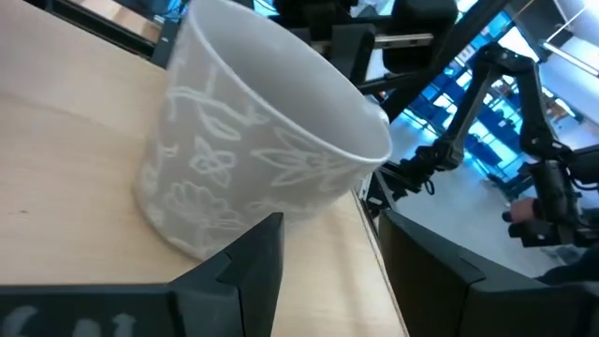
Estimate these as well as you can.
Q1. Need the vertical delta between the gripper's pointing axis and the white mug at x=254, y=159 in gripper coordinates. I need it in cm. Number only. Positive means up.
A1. 2.4

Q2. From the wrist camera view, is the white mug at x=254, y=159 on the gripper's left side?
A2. yes

